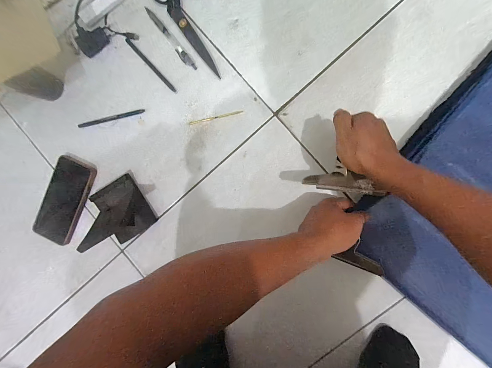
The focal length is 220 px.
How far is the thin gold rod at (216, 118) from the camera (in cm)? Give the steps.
Edges: (188, 124), (243, 111)
Physical span across the view ≈ 10.6 cm
Span in the image = √((243 − 188)² + (124 − 111)²) = 57 px
Depth = focal length × physical span / span in the image = 220 × 10.6 / 57 = 40.9 cm
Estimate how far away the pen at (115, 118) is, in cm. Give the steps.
Edges: (78, 126), (145, 110)
Physical span across the view ≈ 13.7 cm
Span in the image = √((145 − 78)² + (126 − 110)²) = 69 px
Depth = focal length × physical span / span in the image = 220 × 13.7 / 69 = 43.7 cm
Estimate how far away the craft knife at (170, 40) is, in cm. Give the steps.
Edges: (145, 7), (195, 69)
Physical span across the view ≈ 14.8 cm
Span in the image = √((195 − 145)² + (69 − 7)²) = 80 px
Depth = focal length × physical span / span in the image = 220 × 14.8 / 80 = 40.7 cm
